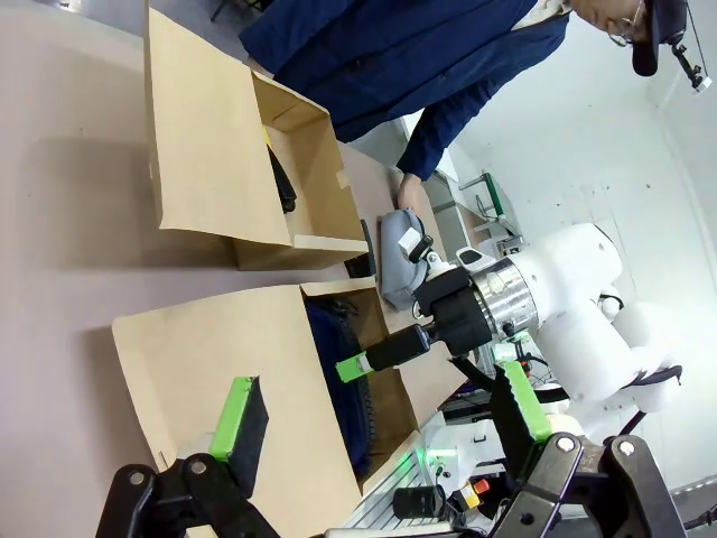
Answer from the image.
I'm wondering how far the surface at (156, 442) is from the surface at (473, 188). In cm, please. A rough figure will do.

about 263 centimetres

I'm wondering how far the surface at (161, 257) is from the surface at (110, 423). In cm, please. A rough figure will do.

about 17 centimetres

I'm wondering how far the surface at (337, 404) is from the surface at (197, 177). In cm, please. A rough figure will do.

about 29 centimetres

Is the surface at (337, 404) farther from the camera than the surface at (197, 177), or is it the other way around?

the surface at (337, 404)

If I'm looking through this camera, how far away is the surface at (161, 257)? In cm, please. A rough figure will do.

about 38 centimetres

Which lies at a shorter distance from the camera: the surface at (110, 423) or the surface at (473, 188)?

the surface at (110, 423)

Distance of the surface at (168, 349) from the lens? In cm, please. A rough figure will do.

about 29 centimetres

How far does the surface at (156, 442) lie from the point of view of this shot? In cm, please. A rough figure will do.

about 26 centimetres

